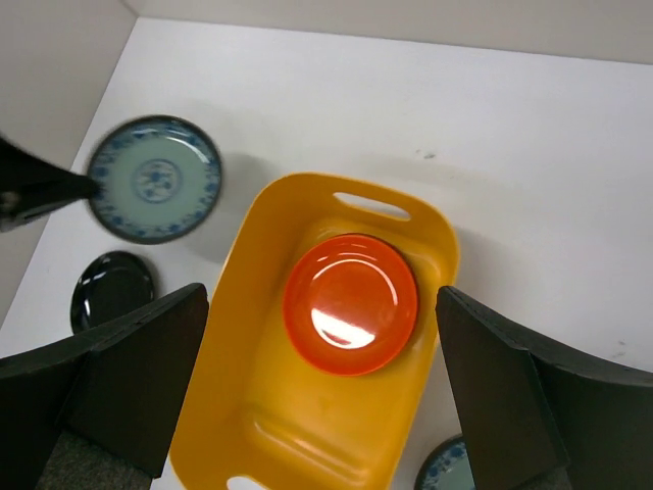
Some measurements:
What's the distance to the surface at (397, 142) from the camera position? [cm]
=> Approximately 48.3 cm.
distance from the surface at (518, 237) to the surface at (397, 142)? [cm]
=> About 17.7 cm.
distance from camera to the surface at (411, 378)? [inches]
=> The surface at (411, 378) sits about 16.4 in away.
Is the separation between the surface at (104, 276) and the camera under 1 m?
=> yes
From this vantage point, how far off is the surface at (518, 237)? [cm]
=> About 41.5 cm.
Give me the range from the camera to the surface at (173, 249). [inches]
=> Roughly 21.9 in from the viewpoint.
